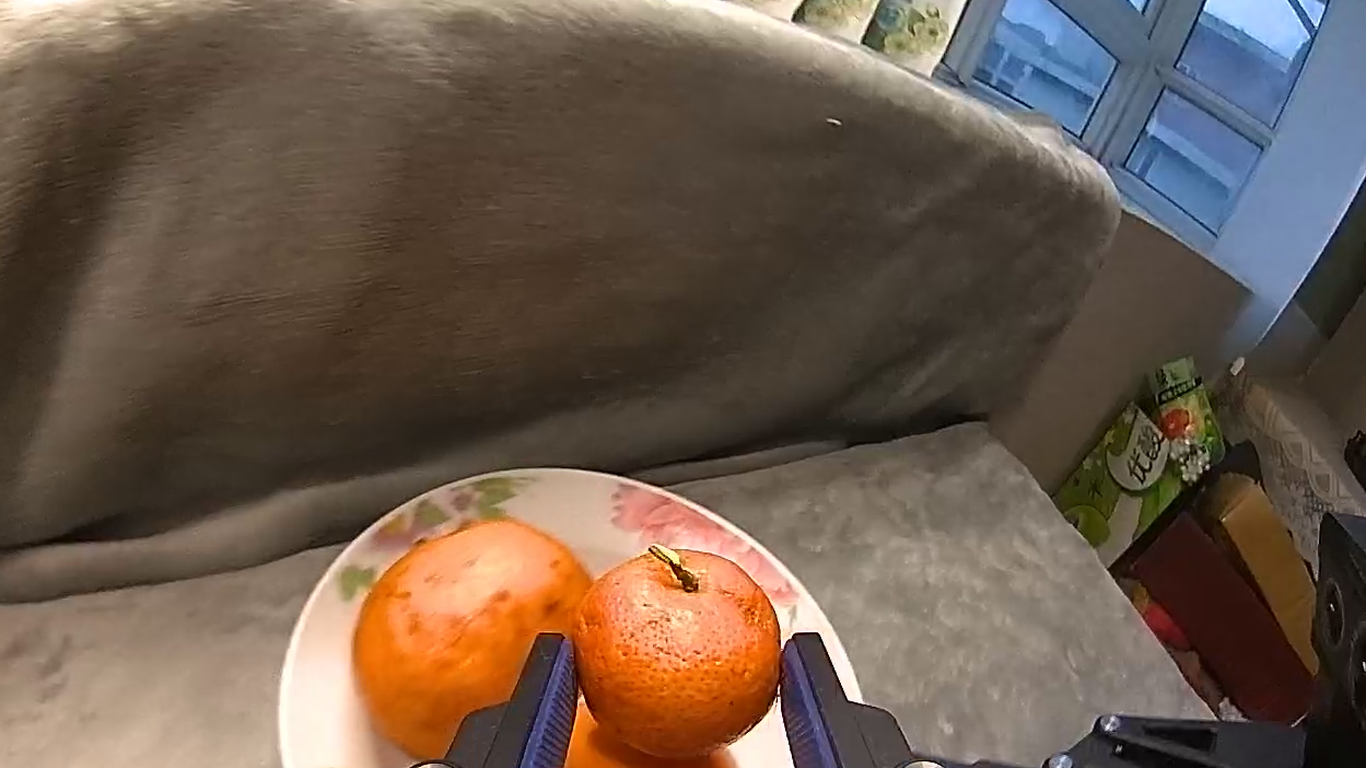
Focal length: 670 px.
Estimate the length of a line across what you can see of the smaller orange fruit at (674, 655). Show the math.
True size ~ 3.8 cm
Edge pixels: (664, 756), (686, 551)
Apparent size = sqrt((686 - 664)**2 + (756 - 551)**2) = 206 px
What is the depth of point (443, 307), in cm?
18.9
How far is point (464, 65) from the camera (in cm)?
13.9
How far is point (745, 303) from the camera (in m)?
0.260
